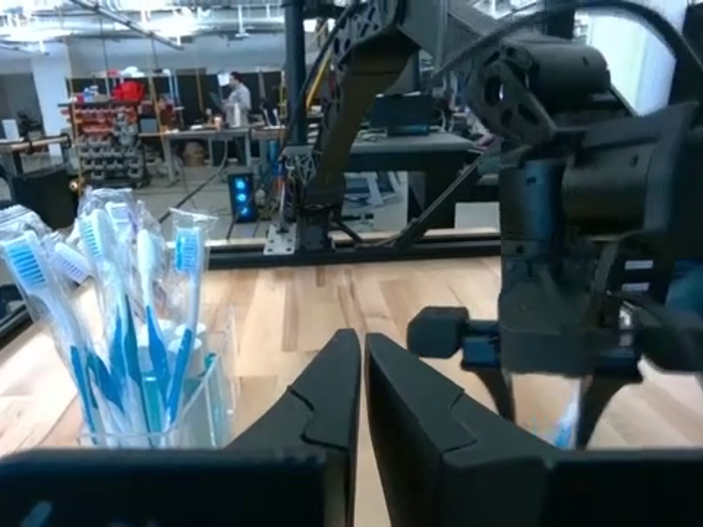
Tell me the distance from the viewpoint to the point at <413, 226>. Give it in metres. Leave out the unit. 0.758
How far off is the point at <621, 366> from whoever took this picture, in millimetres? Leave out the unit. 292
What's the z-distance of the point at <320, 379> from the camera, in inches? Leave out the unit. 3.1
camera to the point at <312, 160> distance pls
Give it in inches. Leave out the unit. 25.9
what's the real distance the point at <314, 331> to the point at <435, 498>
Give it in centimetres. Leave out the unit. 47.7
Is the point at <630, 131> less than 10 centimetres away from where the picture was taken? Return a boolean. false
